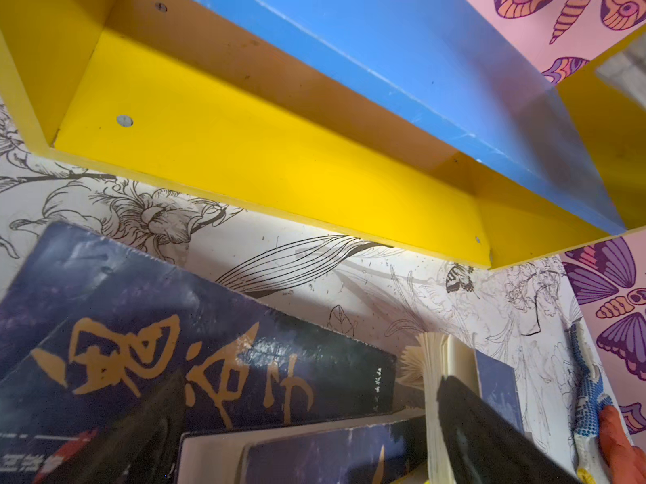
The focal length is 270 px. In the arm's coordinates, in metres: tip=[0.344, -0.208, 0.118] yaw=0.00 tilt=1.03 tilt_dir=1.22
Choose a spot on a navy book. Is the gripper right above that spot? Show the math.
Navy book: at (121, 355)
Going straight down, the gripper lands at: (250, 390)
Gap right in the image ≈ -0.059 m
Gap up in the image ≈ 0.012 m
Image right, in the arm's axes = (cos(yaw), sin(yaw)) = (cos(0.00), sin(0.00)) = (1.000, 0.000)
Image up, in the arm's axes = (-sin(yaw), cos(yaw)) = (0.000, 1.000)
Move = gap right · image right + gap up · image up = -0.059 · (1.000, 0.000) + 0.012 · (0.000, 1.000) = (-0.059, 0.012) m
Goal = tip + move = (0.344, -0.208) + (-0.059, 0.012) = (0.285, -0.196) m
Length of the move = √((-0.059)² + 0.012²) = 0.060 m
Lined up (within 0.02 m)? 0.060 ≥ 0.02, so no
